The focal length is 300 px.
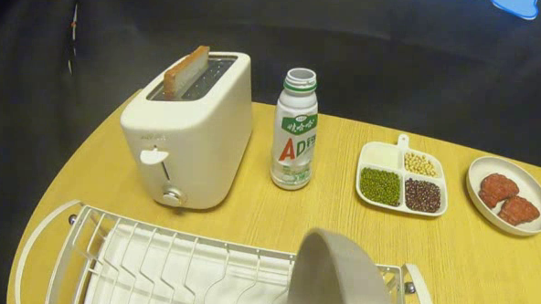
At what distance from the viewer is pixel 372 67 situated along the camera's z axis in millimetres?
630

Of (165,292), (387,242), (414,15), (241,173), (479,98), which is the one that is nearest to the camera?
(165,292)

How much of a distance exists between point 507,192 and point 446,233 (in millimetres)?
190

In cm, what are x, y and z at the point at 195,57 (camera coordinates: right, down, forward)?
(-12.1, -15.5, 41.1)

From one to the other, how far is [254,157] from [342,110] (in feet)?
1.035

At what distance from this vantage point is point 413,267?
0.244 meters

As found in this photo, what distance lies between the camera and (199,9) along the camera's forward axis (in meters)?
0.582

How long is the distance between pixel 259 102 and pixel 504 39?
61.1 cm

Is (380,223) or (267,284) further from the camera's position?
(380,223)

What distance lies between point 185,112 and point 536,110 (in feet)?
2.777

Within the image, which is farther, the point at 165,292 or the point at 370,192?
the point at 370,192

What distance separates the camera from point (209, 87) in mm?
386

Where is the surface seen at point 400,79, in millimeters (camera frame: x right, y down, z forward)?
(287, -203, 637)

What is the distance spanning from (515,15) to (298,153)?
24.33 inches

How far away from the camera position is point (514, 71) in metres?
0.541

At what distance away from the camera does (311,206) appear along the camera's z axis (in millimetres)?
427

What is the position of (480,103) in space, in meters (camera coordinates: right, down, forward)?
(0.515, -0.166, 0.623)

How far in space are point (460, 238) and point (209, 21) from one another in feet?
2.276

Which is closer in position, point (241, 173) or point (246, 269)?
point (246, 269)

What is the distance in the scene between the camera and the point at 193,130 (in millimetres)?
325

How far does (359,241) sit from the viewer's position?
37.5 cm

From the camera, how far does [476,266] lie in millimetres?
323

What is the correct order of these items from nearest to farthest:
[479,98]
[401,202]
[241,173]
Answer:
[401,202] → [241,173] → [479,98]
